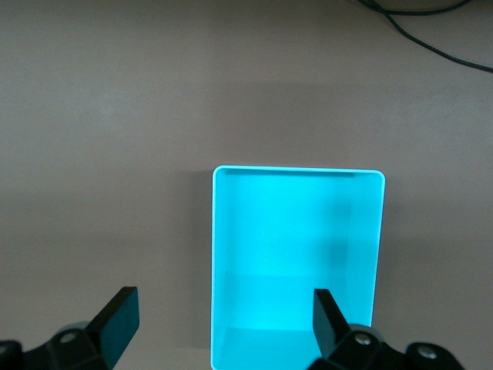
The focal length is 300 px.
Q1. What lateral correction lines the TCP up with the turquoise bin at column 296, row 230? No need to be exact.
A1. Right 0.10 m

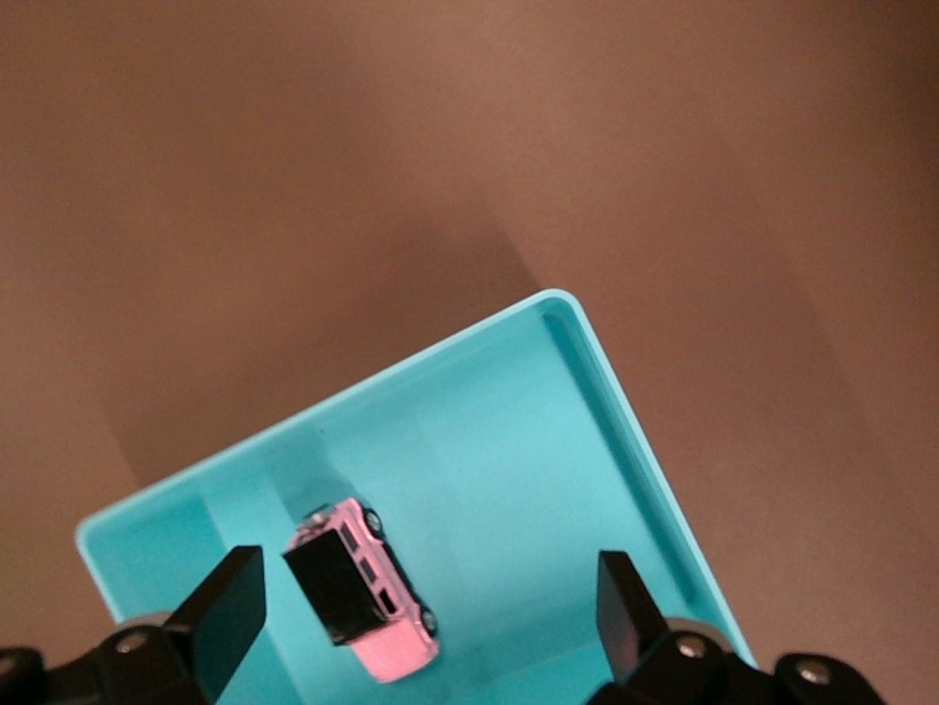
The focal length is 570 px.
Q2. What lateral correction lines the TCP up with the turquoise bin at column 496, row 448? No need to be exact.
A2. Right 0.03 m

